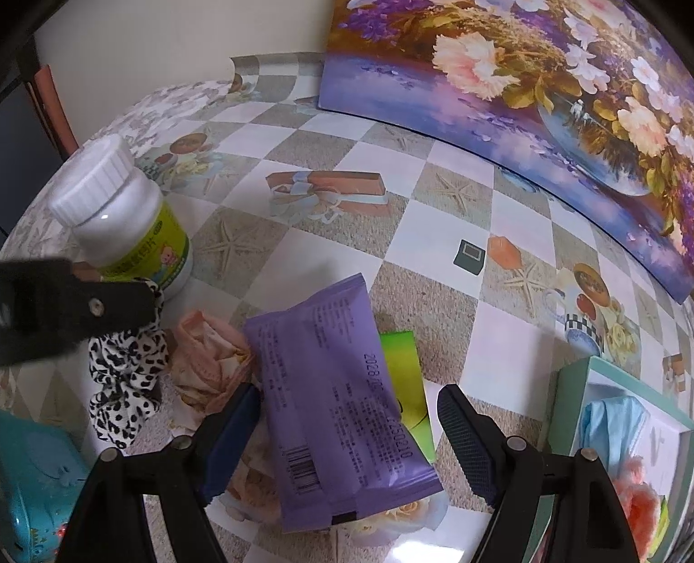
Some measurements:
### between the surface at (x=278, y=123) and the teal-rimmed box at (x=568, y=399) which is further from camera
the surface at (x=278, y=123)

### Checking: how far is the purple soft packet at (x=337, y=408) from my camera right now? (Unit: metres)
0.096 m

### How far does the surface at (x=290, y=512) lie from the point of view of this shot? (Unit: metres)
0.073 m

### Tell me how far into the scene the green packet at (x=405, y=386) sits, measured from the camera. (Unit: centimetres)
11.3 cm

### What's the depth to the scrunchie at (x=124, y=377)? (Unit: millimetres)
106 mm

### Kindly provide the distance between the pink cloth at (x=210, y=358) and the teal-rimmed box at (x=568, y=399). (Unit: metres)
0.192 m

